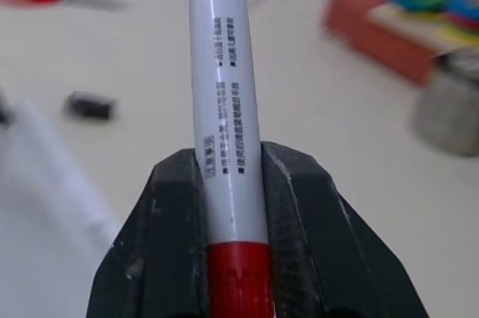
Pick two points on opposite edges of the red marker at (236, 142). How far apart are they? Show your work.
Real size ≈ 1.2 cm
Endpoints: (196, 146), (259, 141)
Size in the image = √((259 - 196)² + (146 - 141)²) = 63 px
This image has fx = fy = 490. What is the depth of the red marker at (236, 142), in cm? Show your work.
Depth = focal length × real size / size in the image = 490 × 1.2 / 63 = 9.3 cm
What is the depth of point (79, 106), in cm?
40.8
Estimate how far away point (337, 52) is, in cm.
59.6
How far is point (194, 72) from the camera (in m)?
0.107
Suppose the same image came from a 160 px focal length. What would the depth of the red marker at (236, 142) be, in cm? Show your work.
Depth = focal length × real size / size in the image = 160 × 1.2 / 63 = 3.0 cm
